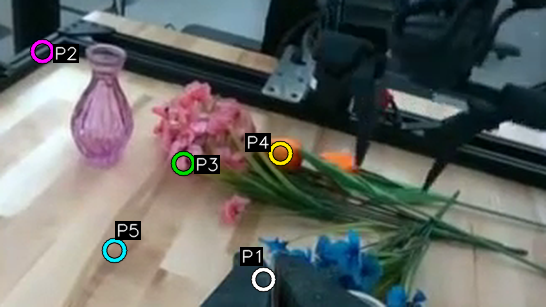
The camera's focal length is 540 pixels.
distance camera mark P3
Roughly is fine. About 0.50 m.
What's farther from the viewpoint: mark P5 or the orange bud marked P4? The orange bud marked P4.
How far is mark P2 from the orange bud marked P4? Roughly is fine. About 0.36 m.
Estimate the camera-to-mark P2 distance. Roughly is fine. About 0.69 m.
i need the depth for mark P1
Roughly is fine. About 0.09 m.
